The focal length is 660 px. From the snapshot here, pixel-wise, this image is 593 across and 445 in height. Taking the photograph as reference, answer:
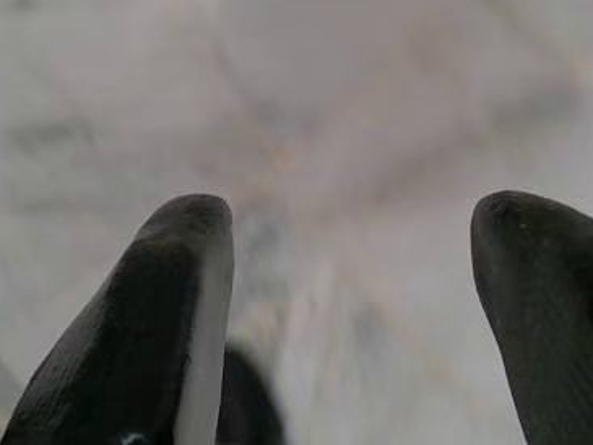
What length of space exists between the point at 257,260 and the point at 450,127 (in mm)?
241

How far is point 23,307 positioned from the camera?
2.276ft

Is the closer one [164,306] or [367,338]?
[164,306]

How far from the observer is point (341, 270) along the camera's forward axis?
66.5 centimetres

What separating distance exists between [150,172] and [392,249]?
0.873 feet

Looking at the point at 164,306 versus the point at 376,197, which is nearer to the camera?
the point at 164,306

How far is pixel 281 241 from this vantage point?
67.4 centimetres

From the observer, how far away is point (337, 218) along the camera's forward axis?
26.45 inches

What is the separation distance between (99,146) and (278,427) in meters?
0.350

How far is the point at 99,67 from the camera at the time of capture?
2.441ft

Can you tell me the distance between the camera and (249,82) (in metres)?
0.715

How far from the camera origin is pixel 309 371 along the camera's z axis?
655 millimetres

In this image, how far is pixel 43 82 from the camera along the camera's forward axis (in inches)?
29.45

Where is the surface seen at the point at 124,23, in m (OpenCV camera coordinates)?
(-0.203, -0.234, 0.752)

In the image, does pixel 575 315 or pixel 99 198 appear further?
pixel 99 198

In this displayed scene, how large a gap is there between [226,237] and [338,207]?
57.7cm

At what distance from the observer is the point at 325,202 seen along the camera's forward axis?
0.675m

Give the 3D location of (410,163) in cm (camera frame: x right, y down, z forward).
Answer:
(11.5, -6.1, 67.6)

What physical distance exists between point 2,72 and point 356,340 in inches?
20.12

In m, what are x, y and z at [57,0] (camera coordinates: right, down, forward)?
(-0.288, -0.267, 0.762)

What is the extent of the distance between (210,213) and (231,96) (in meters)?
0.640
